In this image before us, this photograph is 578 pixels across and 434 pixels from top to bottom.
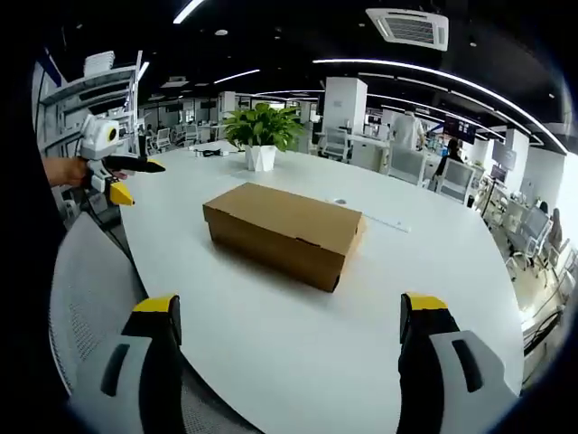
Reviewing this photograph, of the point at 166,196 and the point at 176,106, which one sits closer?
the point at 166,196

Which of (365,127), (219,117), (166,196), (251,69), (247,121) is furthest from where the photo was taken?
(219,117)

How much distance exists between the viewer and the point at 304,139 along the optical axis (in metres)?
5.630

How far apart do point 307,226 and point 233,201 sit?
0.173 metres

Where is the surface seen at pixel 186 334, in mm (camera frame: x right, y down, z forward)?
(-155, 179, 214)

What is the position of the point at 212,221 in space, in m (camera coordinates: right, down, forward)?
(-0.165, 0.015, 0.385)

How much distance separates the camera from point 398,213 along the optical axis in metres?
0.592

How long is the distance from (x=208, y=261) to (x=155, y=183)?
2.180 feet

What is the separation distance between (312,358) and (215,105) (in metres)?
8.028

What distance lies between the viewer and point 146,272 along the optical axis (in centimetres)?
30.1

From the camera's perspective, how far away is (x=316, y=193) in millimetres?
692

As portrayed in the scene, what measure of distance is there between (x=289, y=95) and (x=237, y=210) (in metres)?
6.784

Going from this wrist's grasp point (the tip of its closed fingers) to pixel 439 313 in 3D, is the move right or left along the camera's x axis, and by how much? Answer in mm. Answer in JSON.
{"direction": "right", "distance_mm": 66}

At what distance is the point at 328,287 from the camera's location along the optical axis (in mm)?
308

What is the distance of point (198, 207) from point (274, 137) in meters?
0.455

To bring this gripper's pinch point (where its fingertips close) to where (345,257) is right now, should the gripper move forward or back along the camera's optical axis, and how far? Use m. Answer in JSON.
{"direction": "forward", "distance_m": 0.136}

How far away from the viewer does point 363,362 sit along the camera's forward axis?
194mm

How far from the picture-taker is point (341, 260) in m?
0.268

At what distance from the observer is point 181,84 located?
4655 mm

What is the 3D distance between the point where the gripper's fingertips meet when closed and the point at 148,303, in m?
0.105

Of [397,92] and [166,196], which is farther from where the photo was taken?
[397,92]

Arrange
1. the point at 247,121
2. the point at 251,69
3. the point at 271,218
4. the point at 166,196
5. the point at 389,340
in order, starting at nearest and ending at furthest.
1. the point at 389,340
2. the point at 271,218
3. the point at 166,196
4. the point at 247,121
5. the point at 251,69

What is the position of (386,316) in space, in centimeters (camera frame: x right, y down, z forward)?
(16.3, 17.2, 26.2)

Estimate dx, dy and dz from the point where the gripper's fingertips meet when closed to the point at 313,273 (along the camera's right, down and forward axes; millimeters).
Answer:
(28, 42, 180)

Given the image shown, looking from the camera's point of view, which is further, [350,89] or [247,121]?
[350,89]

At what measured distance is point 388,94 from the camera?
4.762m

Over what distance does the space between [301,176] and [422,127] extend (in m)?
2.321
